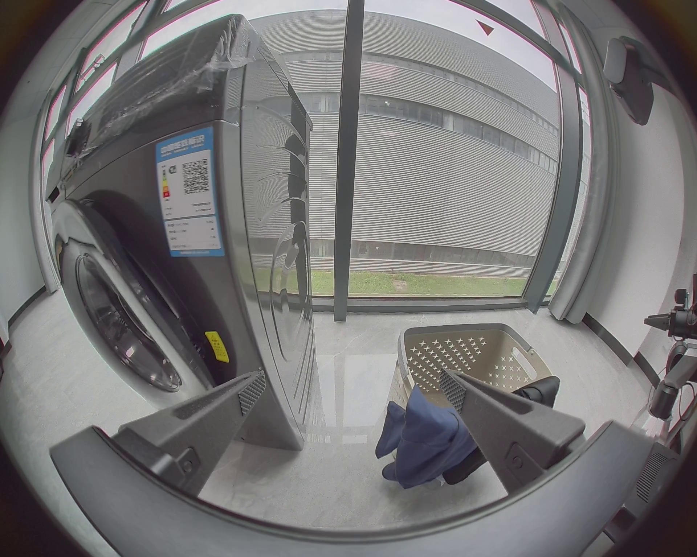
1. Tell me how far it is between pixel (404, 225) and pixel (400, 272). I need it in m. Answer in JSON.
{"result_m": 0.269}
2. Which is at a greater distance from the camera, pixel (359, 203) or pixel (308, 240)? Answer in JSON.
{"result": "pixel (359, 203)"}
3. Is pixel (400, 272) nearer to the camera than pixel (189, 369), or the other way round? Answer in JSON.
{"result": "pixel (189, 369)"}
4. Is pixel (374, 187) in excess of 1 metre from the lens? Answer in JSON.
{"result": false}
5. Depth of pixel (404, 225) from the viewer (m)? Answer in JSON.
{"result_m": 0.935}
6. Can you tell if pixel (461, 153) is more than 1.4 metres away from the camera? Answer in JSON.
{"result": false}
